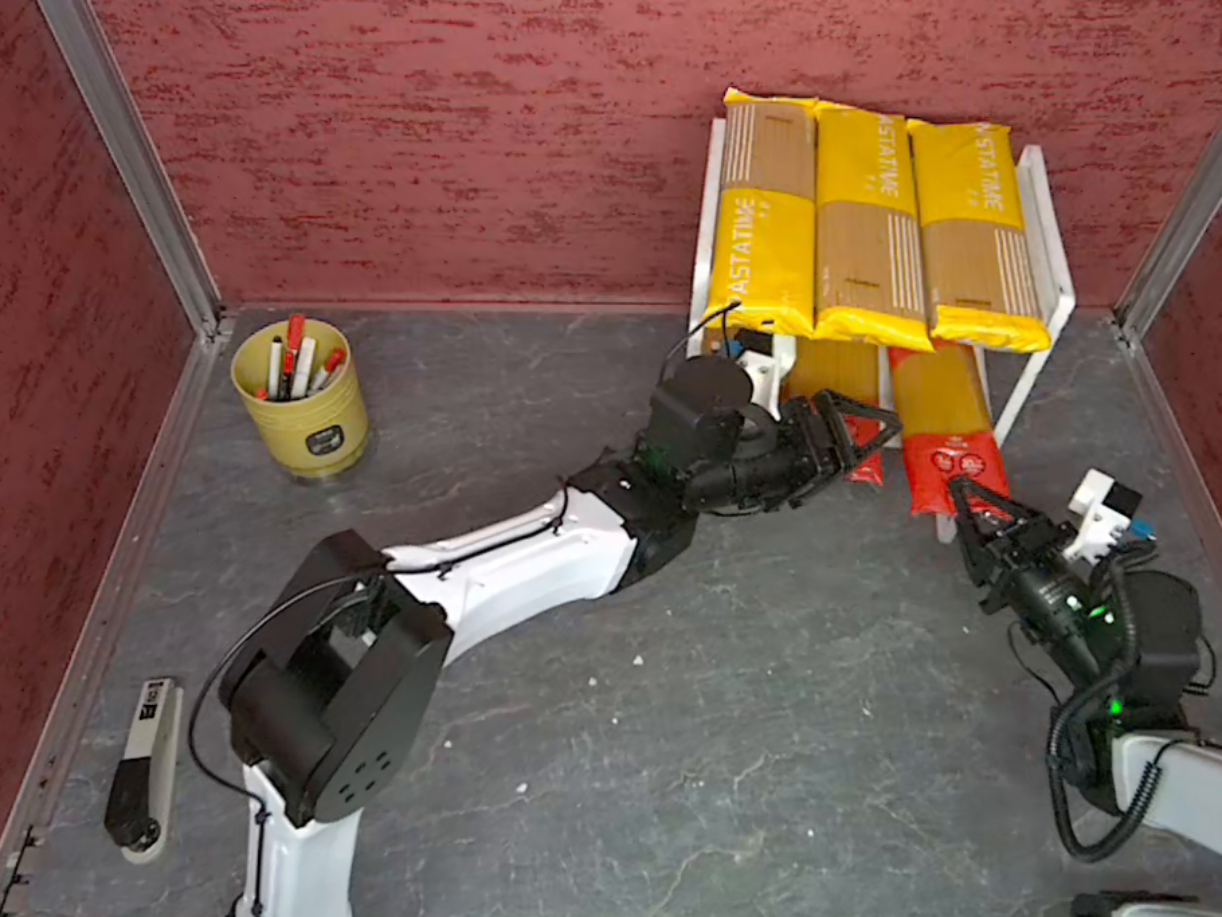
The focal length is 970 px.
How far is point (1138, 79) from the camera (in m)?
1.018
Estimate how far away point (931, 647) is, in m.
0.951
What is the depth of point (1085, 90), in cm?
102.5
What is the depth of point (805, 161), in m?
0.862
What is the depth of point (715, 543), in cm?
102.6
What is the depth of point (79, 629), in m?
1.006
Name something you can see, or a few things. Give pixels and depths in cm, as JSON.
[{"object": "yellow chopstick holder cup", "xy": [297, 383], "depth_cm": 101.7}]
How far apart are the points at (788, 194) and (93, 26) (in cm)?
70.6
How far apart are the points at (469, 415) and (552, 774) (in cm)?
42.9
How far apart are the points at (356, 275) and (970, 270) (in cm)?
77.2
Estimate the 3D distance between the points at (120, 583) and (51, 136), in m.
0.463
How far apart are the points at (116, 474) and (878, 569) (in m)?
0.832
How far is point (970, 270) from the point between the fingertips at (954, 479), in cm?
18.3
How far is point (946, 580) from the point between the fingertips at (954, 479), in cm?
20.0
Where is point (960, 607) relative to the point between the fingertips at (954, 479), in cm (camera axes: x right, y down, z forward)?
5.3, 13.9, 13.8
